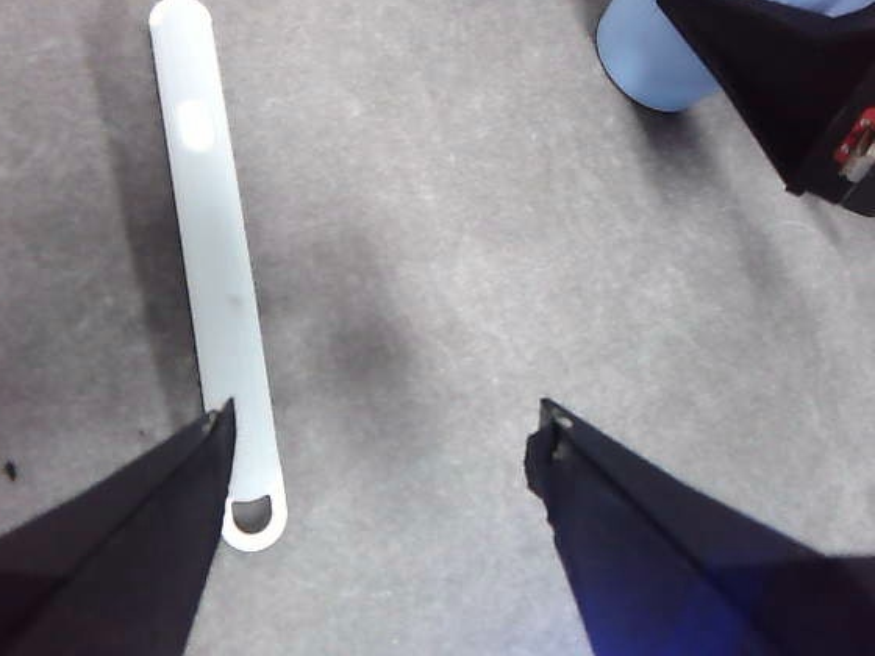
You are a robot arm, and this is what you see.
Input: Distance and direction, both horizontal and vertical, from the gripper's aim to the handle at (x=211, y=219) (cm)? Use signs: + is left and down.
Output: (5.2, -1.5)
Input: For the next grasp on the cup at (x=653, y=44), shift left or shift right?
Output: right
Input: Tell me how much farther the gripper must advance to line up with the handle at (x=211, y=219). Answer in cm.
Output: 9.1
Input: Determine, in the wrist camera frame, whether the TCP must shift up or down to point straight at the cup at (x=653, y=44).
Output: up
